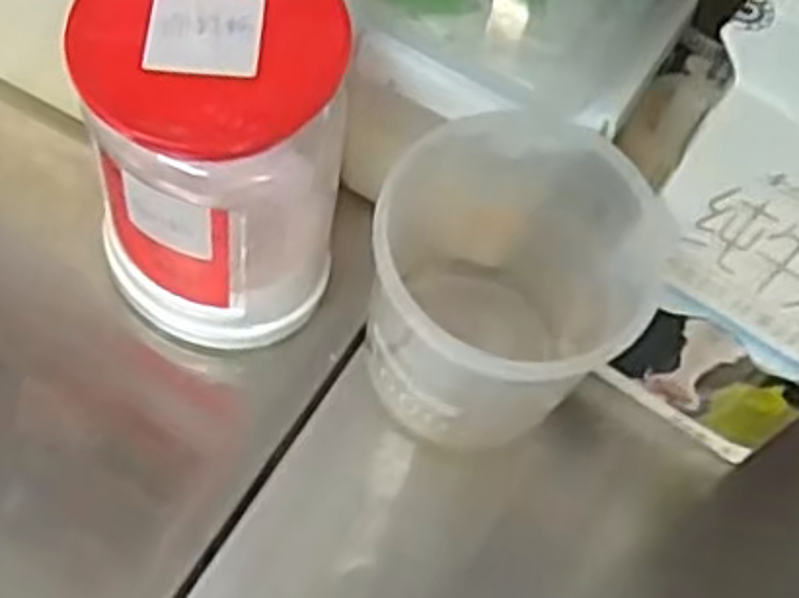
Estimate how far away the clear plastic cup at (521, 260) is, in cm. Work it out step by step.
Opposite edges: (502, 110), (502, 445)
Physical span ≈ 13.4 cm
Span in the image = 445 - 110 = 335 px
Focal length ≈ 1130 px
Depth = focal length × physical span / span in the image = 1130 × 13.4 / 335 = 45.2 cm
